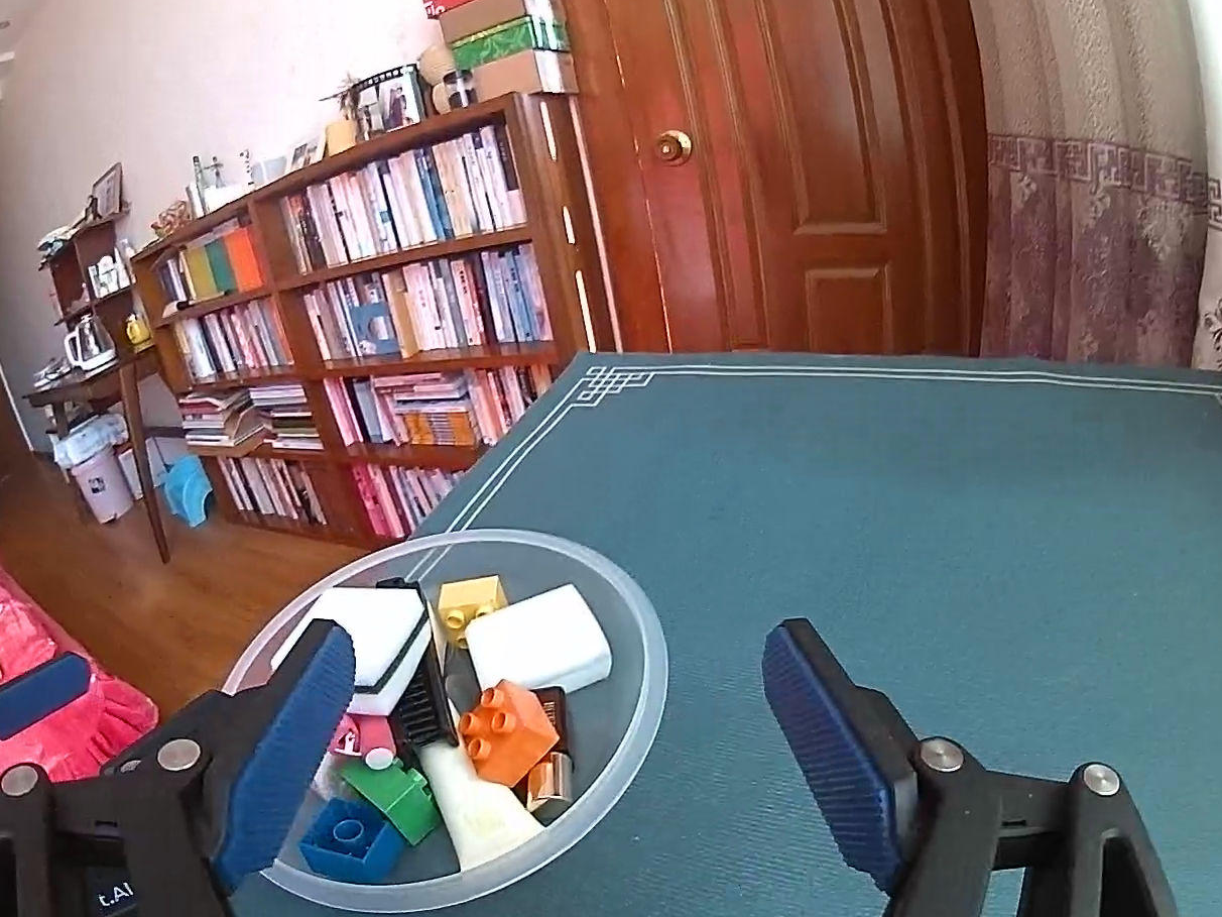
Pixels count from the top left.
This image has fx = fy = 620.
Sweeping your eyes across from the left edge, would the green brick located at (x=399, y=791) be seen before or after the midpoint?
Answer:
before
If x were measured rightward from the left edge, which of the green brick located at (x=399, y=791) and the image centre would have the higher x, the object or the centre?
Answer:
the centre
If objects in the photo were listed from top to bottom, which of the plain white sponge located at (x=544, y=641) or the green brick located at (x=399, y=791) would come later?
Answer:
the green brick
